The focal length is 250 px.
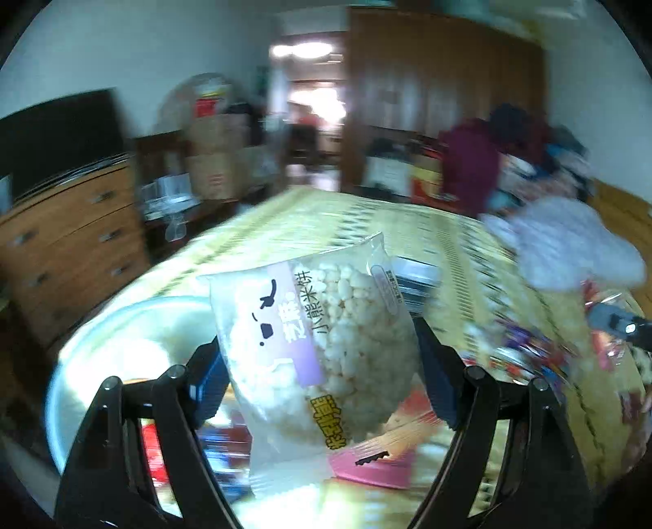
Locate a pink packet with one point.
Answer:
(375, 464)

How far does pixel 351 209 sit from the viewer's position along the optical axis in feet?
3.628

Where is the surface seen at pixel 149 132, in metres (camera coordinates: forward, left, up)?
(1.170, 1.104, 0.809)

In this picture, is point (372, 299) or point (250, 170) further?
point (250, 170)

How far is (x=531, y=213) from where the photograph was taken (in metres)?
0.905

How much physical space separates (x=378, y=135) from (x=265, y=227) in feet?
4.764

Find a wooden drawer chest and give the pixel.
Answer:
[69,244]

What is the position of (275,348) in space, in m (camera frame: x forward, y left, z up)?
(0.084, 0.016, -0.032)

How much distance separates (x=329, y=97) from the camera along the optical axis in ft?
7.485

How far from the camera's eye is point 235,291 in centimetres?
9.6

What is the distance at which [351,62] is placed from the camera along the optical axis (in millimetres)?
1640

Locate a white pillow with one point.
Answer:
(571,244)

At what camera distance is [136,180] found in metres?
1.122

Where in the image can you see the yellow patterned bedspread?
(367, 228)

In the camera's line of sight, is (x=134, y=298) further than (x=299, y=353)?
Yes

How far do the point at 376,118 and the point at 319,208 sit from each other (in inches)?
50.61

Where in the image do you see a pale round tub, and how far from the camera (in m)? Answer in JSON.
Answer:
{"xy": [122, 338], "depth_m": 0.258}

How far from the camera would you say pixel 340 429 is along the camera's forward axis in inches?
2.93

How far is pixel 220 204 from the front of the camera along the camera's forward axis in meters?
1.474

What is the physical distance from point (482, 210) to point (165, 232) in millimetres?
1997

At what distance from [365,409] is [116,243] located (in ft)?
3.990

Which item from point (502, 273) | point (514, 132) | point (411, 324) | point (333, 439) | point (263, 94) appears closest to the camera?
point (333, 439)
